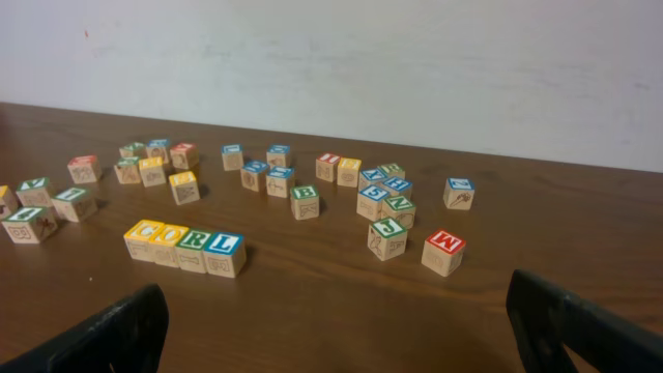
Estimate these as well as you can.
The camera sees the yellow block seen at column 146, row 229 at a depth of 13.8 inches.
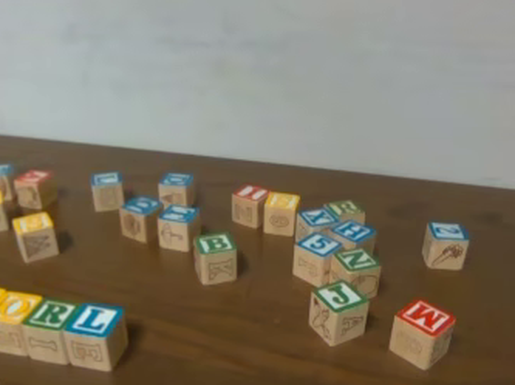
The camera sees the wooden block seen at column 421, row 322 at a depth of 13.0 inches.
